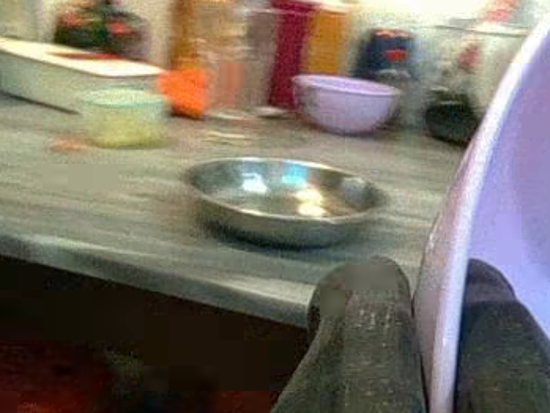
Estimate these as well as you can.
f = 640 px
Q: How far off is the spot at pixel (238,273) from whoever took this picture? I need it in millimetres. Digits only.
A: 406
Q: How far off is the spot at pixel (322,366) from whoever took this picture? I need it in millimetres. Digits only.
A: 65
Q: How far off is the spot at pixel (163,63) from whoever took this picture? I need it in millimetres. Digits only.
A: 1057
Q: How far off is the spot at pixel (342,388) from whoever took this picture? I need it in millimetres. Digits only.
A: 61
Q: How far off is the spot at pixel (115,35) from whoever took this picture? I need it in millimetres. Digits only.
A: 975
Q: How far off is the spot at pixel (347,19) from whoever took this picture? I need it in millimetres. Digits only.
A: 952
